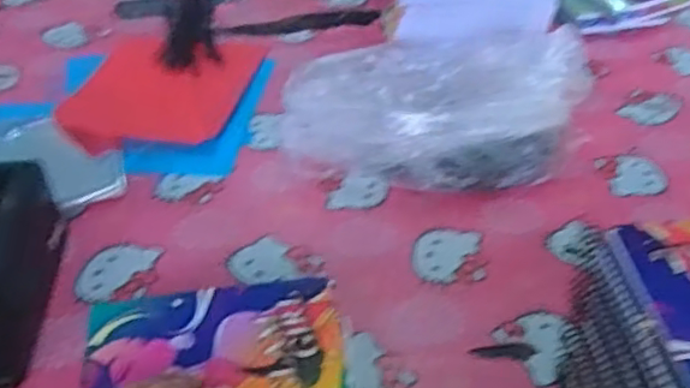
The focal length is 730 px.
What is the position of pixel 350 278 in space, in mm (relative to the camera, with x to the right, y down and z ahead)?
(6, 82, 712)

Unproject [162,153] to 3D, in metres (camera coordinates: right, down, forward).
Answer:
(-0.211, -0.047, 0.891)

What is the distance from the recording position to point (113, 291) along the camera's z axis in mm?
710

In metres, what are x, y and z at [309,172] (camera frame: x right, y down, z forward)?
(-0.039, -0.024, 0.843)

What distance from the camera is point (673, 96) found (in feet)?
3.167

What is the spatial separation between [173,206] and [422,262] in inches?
11.18

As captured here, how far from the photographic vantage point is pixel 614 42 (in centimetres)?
108.4

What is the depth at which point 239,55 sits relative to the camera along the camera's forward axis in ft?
3.614

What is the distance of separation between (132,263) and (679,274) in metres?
0.520

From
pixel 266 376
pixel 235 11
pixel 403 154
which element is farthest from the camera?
pixel 235 11

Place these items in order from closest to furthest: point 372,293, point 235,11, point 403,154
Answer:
point 372,293, point 403,154, point 235,11

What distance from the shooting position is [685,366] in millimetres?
368

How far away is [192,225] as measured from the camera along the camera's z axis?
79.5 centimetres

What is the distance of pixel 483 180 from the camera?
79.0 centimetres

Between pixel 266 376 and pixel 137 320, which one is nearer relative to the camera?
pixel 266 376

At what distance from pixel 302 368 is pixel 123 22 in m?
0.808

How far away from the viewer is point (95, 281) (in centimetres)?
72.3

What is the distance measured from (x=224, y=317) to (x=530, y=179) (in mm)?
379

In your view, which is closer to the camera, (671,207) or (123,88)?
(671,207)

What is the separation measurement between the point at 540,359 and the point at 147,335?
0.328m

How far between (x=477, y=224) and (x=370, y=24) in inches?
20.28

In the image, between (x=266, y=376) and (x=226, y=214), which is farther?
(x=226, y=214)

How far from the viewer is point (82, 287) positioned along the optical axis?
71.7 centimetres
